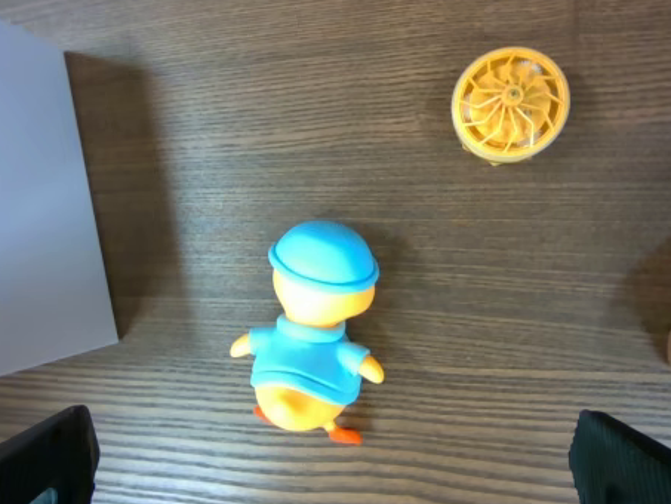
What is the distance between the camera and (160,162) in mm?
291

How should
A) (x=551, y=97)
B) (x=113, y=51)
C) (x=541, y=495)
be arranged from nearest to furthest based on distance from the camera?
1. (x=551, y=97)
2. (x=541, y=495)
3. (x=113, y=51)

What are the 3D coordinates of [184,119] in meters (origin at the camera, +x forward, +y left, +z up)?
(0.286, 0.090, 0.079)

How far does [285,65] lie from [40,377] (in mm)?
254

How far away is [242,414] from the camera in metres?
0.280

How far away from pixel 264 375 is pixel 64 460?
146mm

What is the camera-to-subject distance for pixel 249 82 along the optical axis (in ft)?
0.905

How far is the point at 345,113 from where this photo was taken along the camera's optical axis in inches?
10.34

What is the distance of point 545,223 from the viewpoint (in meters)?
0.239

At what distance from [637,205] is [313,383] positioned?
17.7 centimetres

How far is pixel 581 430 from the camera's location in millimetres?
92

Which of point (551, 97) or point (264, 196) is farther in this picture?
point (264, 196)

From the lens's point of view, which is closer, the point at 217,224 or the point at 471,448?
the point at 471,448

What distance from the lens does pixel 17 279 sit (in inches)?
9.34

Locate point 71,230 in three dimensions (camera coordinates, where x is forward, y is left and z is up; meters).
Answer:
(0.281, 0.154, 0.013)

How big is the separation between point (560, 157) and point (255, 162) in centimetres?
16.2

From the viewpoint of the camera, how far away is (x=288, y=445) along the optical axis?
273 millimetres

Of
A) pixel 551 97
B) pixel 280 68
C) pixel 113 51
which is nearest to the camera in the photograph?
pixel 551 97

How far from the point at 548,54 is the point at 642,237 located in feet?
0.331

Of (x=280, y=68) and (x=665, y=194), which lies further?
(x=280, y=68)

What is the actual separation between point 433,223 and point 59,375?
256 millimetres

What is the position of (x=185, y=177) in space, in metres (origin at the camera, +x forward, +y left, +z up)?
(0.287, 0.089, 0.045)

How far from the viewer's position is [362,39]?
0.853ft
